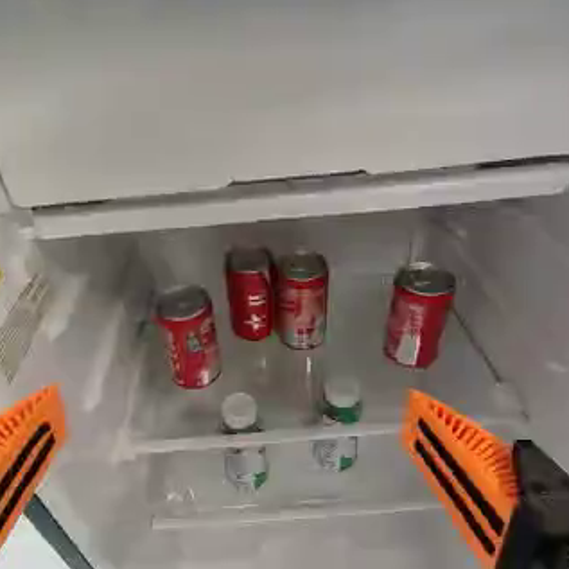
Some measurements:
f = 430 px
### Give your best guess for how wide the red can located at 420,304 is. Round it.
5 cm.

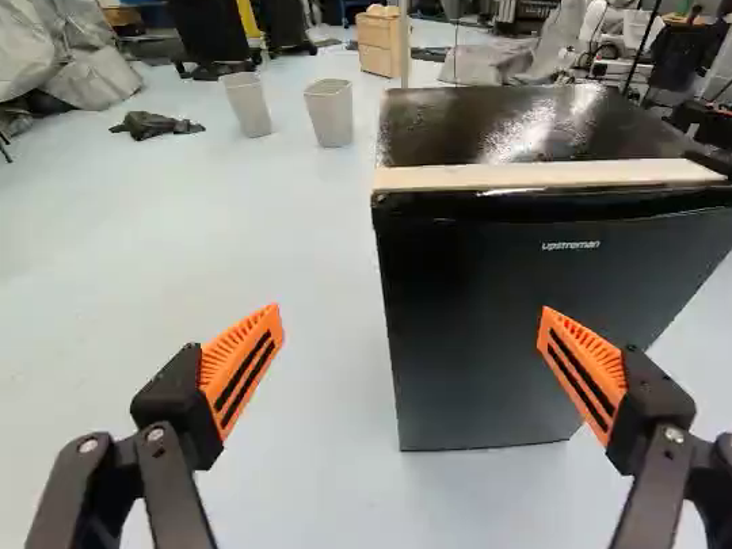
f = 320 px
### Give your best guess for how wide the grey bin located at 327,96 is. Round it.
27 cm.

